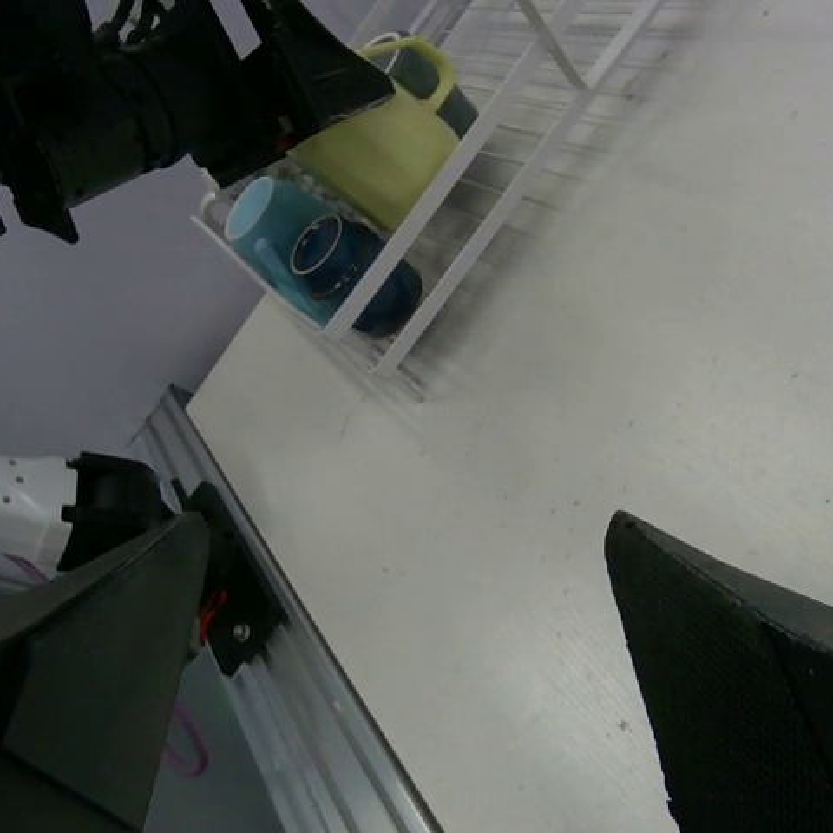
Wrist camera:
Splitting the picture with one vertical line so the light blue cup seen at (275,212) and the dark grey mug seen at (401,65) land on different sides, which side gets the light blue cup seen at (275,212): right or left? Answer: left
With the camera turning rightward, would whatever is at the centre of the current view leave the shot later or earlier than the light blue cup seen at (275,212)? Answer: later
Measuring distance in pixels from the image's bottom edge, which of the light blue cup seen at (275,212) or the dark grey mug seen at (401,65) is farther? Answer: the dark grey mug
